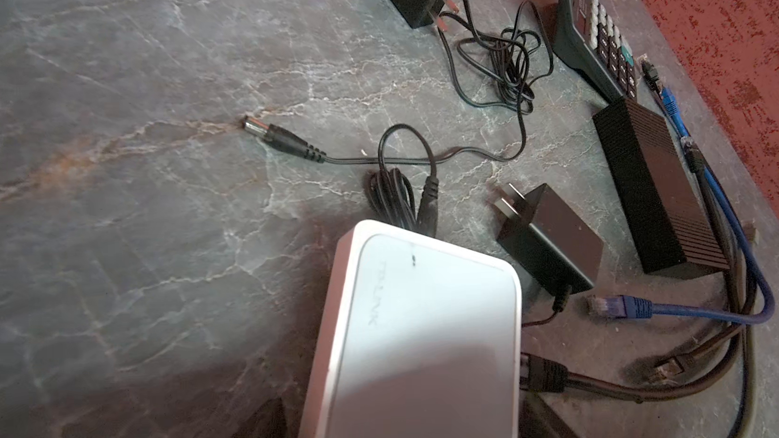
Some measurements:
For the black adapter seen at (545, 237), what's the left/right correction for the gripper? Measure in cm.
right 7.5

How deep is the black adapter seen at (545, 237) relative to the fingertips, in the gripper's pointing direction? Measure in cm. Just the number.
8.2

